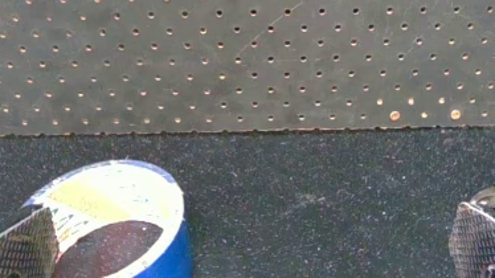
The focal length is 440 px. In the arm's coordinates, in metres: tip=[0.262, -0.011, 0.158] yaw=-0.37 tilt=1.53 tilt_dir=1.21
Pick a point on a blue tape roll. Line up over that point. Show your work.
Blue tape roll: pixel (118, 234)
Where the gripper would land: below the image
Offset right in the image: about -0.092 m
Offset up in the image: about 0.115 m
Image right, in the arm's axes = (cos(yaw), sin(yaw)) = (cos(-0.37), sin(-0.37)) = (0.932, -0.362)
Image up, in the arm's axes = (-sin(yaw), cos(yaw)) = (0.362, 0.932)
Move = offset right * image right + offset up * image up = -0.092 * (0.932, -0.362) + 0.115 * (0.362, 0.932) = (-0.044, 0.140) m
New position = tip + move = (0.262, -0.011) + (-0.044, 0.140) = (0.218, 0.129) m
Length of the move = sqrt((-0.044)^2 + 0.140^2) = 0.147 m
Lined up before moving (within 0.02 m)? 0.147 >= 0.02, so no
